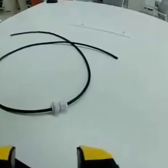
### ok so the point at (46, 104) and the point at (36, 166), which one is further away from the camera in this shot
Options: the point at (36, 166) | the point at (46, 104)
the point at (46, 104)

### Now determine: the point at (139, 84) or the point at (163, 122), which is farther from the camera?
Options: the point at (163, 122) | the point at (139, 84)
the point at (139, 84)

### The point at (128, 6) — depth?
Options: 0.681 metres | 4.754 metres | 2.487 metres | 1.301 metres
2.487 metres

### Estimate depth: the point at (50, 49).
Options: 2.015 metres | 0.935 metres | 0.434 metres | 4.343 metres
0.434 metres

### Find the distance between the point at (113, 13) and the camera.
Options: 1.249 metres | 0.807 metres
0.807 metres

